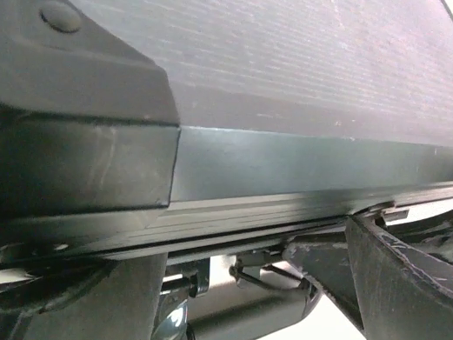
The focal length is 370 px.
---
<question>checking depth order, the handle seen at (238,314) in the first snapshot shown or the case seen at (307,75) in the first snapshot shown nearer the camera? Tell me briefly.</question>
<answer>The closer one is the case.</answer>
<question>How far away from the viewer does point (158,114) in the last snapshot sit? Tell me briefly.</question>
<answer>Close to 0.07 m.</answer>
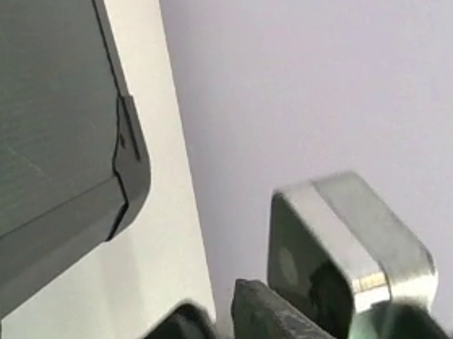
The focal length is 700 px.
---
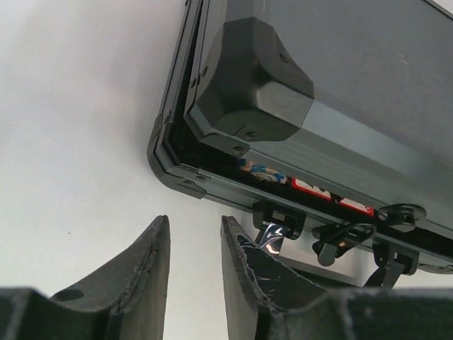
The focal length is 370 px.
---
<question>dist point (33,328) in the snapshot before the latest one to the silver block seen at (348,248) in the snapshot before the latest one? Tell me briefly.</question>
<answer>I'd say 0.27 m.</answer>
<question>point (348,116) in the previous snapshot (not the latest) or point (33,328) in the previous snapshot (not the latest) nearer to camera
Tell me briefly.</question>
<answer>Point (33,328) in the previous snapshot (not the latest) is in front.</answer>
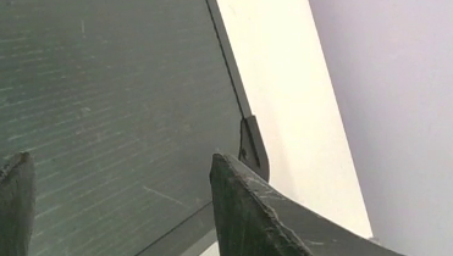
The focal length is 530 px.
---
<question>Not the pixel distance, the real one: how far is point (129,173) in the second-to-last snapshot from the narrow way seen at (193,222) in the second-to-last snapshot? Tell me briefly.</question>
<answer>Roughly 0.06 m in a straight line.</answer>
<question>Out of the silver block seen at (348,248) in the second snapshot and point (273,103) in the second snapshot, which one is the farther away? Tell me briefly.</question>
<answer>Point (273,103) in the second snapshot, it's more distant.</answer>
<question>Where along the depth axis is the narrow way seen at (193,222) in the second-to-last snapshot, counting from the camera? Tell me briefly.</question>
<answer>Looks like 0.28 m.</answer>
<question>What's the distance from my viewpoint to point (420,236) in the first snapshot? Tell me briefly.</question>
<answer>Looks like 0.17 m.</answer>
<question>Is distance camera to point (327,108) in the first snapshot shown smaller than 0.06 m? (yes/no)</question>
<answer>no</answer>
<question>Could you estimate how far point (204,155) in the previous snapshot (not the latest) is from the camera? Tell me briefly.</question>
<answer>Approximately 0.25 m.</answer>
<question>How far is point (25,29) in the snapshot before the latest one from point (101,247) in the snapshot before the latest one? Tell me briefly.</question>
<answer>Roughly 0.17 m in a straight line.</answer>
